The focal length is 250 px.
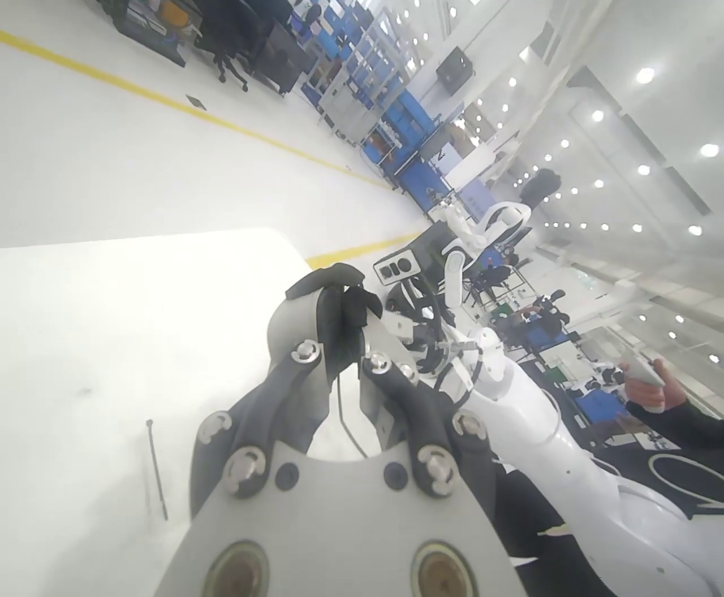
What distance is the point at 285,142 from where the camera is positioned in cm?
293.5

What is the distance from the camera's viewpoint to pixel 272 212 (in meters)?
1.945

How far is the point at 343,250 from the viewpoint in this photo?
2.418m

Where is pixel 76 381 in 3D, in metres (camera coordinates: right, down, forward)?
(-0.279, 0.087, 0.258)

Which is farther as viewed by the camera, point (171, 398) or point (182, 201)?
point (182, 201)

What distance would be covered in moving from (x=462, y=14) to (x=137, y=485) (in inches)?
279.84

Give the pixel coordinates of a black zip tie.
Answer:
(340, 399)

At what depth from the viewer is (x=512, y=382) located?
338 millimetres

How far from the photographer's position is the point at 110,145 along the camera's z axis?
1.258 metres

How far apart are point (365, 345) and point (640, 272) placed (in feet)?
26.499

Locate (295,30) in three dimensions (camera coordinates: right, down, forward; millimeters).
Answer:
(-729, -3677, 3484)

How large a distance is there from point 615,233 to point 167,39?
8168 millimetres

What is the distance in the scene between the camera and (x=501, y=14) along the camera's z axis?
4186 mm

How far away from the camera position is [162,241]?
0.415m

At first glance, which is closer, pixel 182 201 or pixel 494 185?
pixel 182 201

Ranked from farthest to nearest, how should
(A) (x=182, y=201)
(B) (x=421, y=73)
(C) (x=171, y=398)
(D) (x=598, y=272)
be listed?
(D) (x=598, y=272), (B) (x=421, y=73), (A) (x=182, y=201), (C) (x=171, y=398)

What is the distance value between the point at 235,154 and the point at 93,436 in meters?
2.295

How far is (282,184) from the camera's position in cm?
231.6
